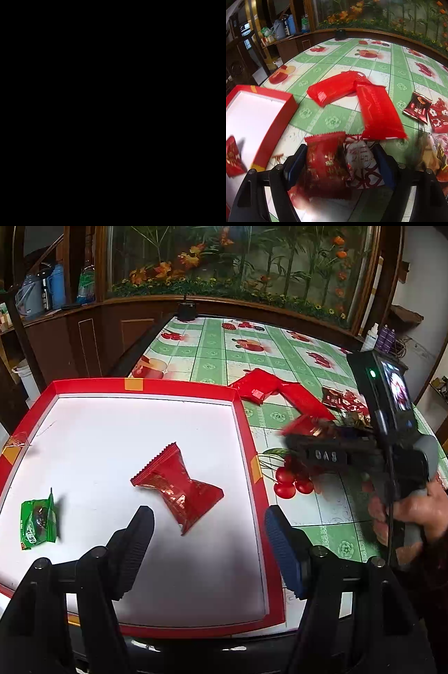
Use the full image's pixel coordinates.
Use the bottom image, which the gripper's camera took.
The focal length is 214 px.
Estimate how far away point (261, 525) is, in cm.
16.7
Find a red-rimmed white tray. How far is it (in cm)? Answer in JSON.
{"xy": [150, 385], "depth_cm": 25.5}
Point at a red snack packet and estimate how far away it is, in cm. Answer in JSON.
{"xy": [181, 489], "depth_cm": 15.6}
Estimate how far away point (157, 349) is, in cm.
39.3
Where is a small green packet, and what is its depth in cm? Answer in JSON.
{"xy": [37, 520], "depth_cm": 11.8}
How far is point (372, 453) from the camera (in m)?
0.125
